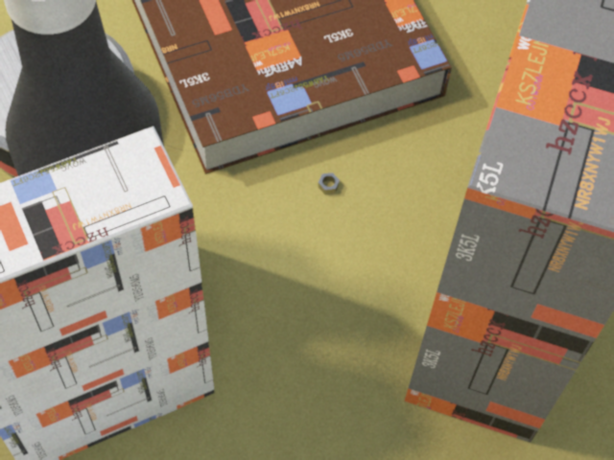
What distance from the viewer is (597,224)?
1.217ft

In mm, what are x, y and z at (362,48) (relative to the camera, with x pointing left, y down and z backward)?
(-29, -96, -617)

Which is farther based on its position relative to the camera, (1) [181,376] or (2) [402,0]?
(2) [402,0]

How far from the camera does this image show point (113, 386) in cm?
49.1

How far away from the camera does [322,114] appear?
0.607 metres

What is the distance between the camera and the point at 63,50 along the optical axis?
0.392m

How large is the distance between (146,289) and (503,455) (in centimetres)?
20.4

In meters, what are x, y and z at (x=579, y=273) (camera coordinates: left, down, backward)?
(-0.093, 0.015, -0.399)

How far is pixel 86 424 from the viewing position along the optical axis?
0.512 m

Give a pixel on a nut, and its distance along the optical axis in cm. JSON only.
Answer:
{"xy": [328, 178], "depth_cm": 60.7}

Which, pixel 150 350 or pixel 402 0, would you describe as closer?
pixel 150 350

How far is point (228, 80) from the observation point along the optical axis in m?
0.605

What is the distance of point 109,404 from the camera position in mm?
506

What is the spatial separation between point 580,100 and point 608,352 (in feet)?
0.688

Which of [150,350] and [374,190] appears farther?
[374,190]

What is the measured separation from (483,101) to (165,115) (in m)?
0.172

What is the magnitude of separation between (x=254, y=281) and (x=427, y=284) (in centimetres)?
8.6

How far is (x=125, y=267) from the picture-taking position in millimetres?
408
